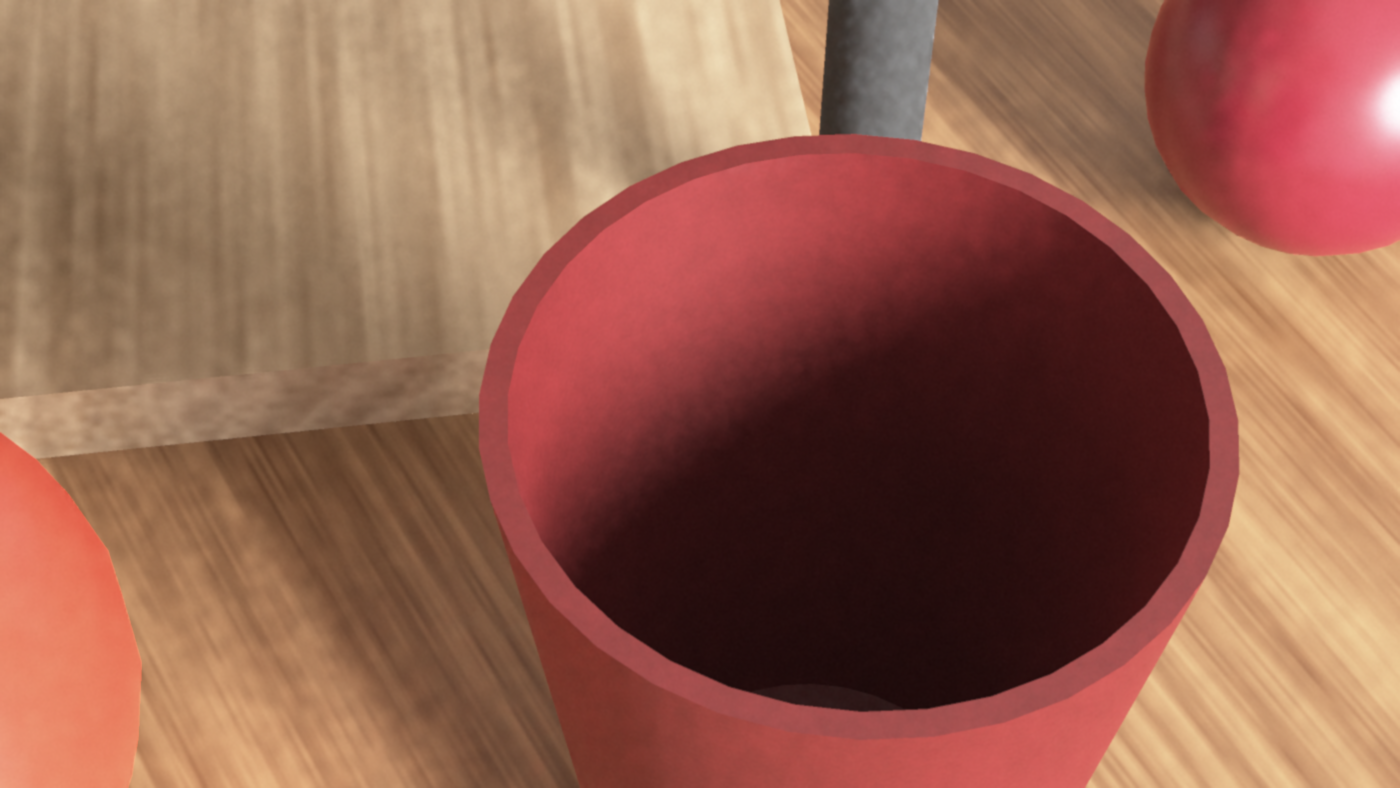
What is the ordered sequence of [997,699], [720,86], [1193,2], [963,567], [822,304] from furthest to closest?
[720,86]
[1193,2]
[963,567]
[822,304]
[997,699]

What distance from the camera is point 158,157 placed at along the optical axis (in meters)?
0.38

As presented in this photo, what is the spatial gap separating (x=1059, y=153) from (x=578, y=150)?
84mm

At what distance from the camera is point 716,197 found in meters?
0.27

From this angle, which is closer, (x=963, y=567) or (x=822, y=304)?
(x=822, y=304)

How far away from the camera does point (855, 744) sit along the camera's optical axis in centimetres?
22.2

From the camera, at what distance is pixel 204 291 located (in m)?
0.36

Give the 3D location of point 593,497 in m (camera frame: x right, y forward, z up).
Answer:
(-0.013, 0.282, -0.012)

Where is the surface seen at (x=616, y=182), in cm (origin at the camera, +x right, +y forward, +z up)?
(-1.3, 38.0, 3.4)

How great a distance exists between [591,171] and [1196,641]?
0.395 feet

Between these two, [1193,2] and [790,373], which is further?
[1193,2]

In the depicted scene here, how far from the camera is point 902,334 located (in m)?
0.29

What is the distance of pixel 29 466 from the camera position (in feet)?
0.96

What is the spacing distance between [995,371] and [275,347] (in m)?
0.12

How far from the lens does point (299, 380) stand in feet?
1.18

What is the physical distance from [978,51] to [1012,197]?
16.1 centimetres

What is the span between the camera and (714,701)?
224 mm

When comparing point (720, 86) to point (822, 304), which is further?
point (720, 86)

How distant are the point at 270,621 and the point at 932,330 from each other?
117 mm

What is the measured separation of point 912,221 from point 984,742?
0.235ft

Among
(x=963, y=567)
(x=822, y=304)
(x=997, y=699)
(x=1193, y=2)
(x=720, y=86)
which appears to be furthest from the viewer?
(x=720, y=86)

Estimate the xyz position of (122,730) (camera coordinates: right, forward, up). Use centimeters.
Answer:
(-7.1, 29.0, -4.1)

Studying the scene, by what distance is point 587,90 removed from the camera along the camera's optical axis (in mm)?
393
